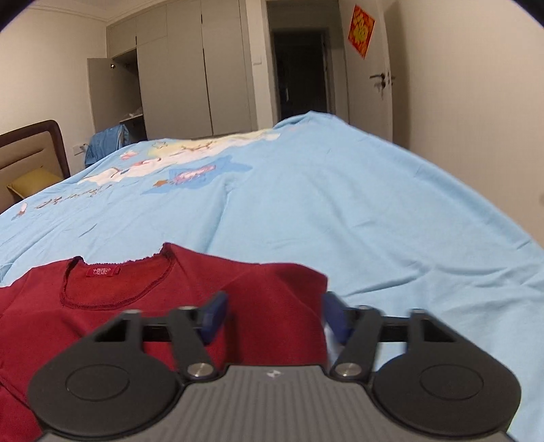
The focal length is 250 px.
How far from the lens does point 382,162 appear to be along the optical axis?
462 mm

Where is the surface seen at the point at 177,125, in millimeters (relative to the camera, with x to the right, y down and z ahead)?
(-1094, -1229, 2455)

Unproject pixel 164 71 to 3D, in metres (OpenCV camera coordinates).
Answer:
(-1.236, -1.822, 2.146)

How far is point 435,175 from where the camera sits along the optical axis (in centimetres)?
35.6

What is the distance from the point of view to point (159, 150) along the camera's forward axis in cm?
124.5

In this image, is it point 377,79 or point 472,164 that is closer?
point 472,164

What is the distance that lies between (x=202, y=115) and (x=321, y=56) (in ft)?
7.892

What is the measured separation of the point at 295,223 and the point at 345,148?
36.3cm

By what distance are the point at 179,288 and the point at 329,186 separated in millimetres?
271

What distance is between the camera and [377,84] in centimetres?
164.8

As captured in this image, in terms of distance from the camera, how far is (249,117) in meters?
2.442

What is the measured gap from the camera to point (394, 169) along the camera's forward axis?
0.422 metres

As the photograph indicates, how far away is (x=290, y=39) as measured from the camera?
303.8cm

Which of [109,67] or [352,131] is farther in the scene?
[109,67]

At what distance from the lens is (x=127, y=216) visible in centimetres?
41.7

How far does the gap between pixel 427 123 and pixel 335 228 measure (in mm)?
1984

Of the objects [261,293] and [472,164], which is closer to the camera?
[261,293]
